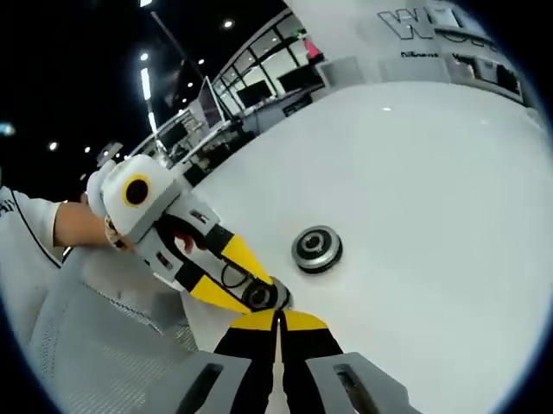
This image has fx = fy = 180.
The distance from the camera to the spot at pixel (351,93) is 65.9 centimetres.
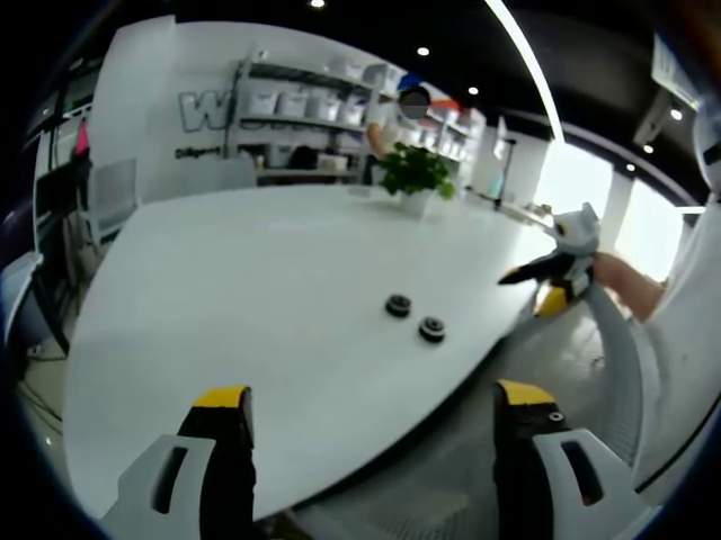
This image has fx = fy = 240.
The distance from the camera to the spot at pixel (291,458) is 16.4 centimetres.
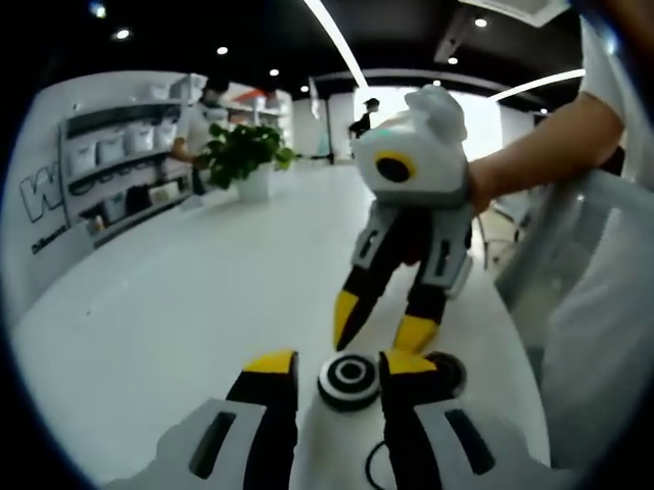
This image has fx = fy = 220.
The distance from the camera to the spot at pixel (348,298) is 16.5 centimetres.
